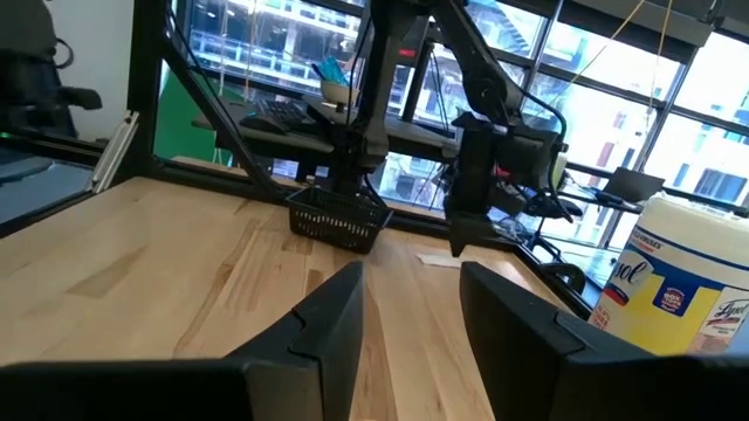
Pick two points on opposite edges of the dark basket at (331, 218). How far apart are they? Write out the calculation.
Real size ≈ 14.2 cm
Edges: (289, 203), (378, 232)
Size in pixels = √((378 - 289)² + (232 - 203)²) = 94 px
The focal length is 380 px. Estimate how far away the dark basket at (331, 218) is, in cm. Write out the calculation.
Distance = focal length × real size / size in pixels = 380 × 14.2 / 94 = 57.4 cm
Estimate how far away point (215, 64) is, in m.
3.336
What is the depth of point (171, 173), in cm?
66.1
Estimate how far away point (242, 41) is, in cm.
330.9
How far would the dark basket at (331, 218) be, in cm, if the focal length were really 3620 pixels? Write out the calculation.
Distance = focal length × real size / size in pixels = 3620 × 14.2 / 94 = 546.9 cm
